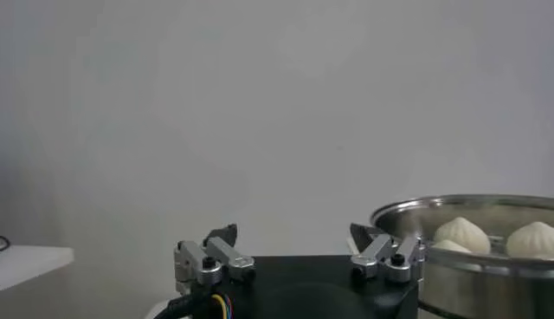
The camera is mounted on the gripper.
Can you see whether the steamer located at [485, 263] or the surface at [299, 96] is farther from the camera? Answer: The surface at [299, 96].
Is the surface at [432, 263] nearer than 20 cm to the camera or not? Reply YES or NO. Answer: NO.
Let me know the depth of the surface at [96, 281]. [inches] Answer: Approximately 27.4 in.
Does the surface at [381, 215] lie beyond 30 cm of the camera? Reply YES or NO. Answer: YES.
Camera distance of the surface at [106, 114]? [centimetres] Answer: Approximately 66.2 cm.
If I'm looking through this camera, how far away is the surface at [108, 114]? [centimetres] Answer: Approximately 66.2 cm.
